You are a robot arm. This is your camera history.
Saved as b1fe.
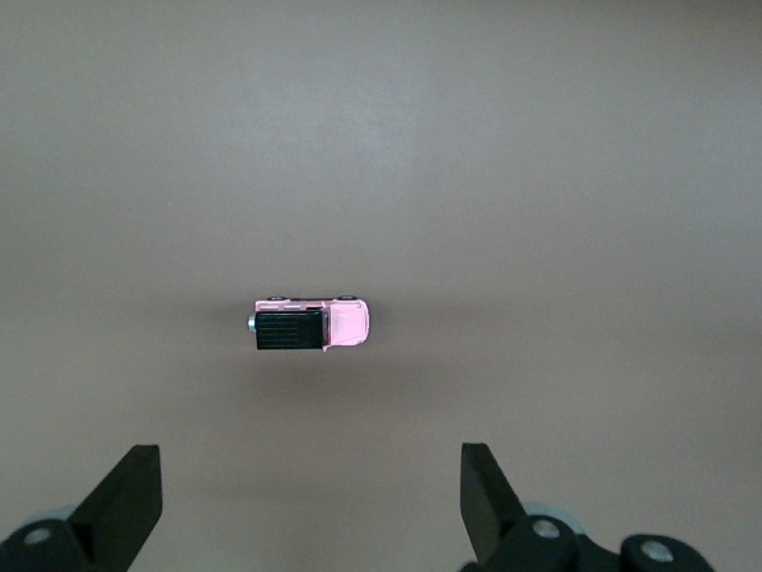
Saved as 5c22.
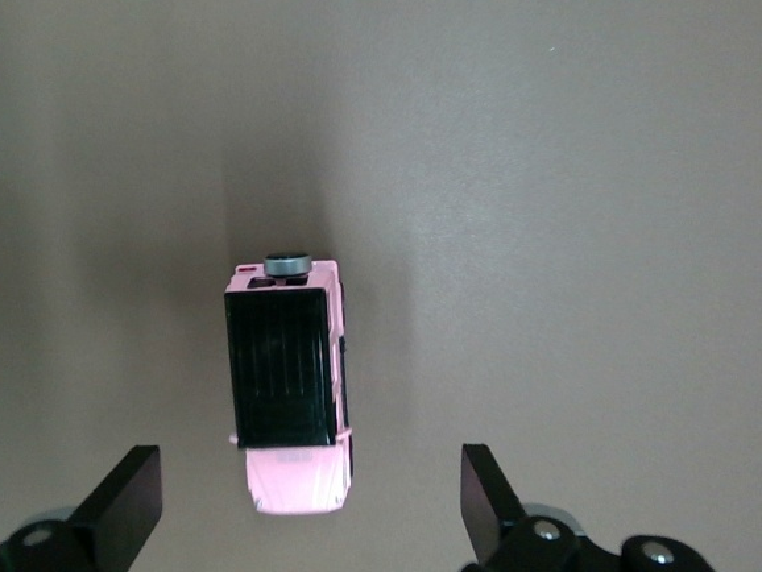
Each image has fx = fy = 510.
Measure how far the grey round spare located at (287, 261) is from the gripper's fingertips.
Approximately 85 millimeters.
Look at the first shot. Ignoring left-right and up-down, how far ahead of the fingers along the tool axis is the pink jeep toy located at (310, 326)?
Approximately 375 millimeters.
